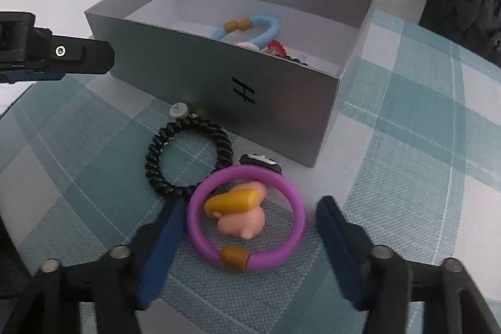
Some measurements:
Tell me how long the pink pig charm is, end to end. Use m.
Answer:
0.020 meters
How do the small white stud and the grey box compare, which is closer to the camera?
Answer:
the grey box
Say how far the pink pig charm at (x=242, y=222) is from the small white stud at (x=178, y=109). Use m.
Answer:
0.086 meters
